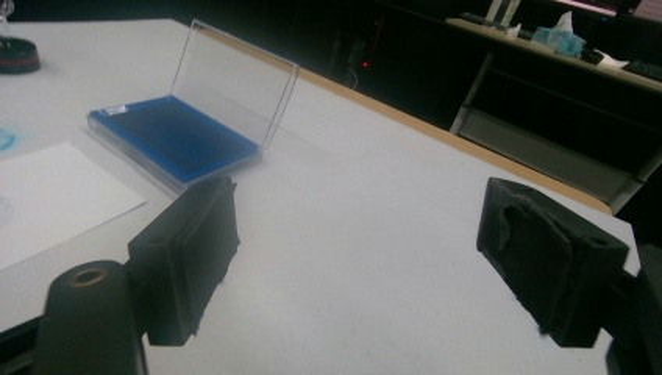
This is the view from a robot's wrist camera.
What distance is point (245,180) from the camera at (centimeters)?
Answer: 29.6
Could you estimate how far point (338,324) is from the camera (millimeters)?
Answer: 202
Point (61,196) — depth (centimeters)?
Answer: 23.6
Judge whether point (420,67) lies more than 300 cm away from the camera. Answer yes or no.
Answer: No.
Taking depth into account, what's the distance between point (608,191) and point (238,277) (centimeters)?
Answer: 177.0
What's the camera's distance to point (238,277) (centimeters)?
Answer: 21.4
